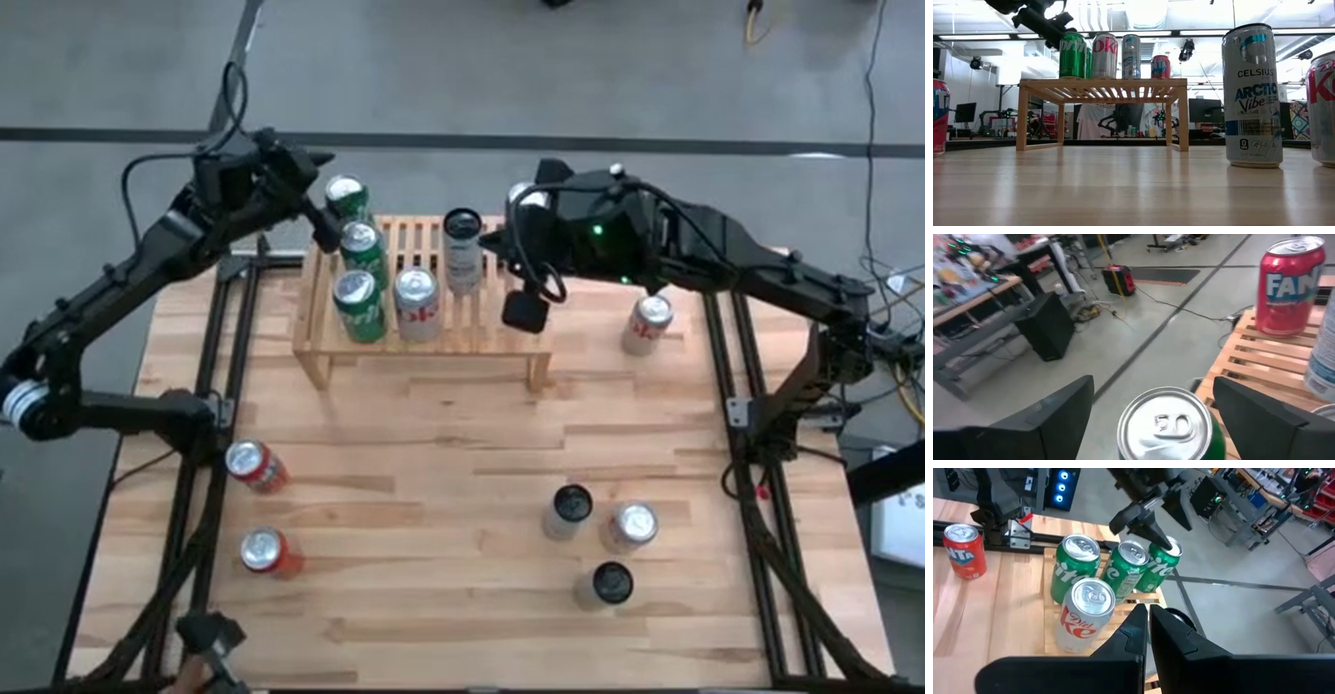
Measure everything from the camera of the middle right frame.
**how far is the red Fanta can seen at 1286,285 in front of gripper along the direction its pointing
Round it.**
16 cm

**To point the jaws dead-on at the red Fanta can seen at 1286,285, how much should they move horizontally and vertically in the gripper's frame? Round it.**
right 17 cm and up 4 cm

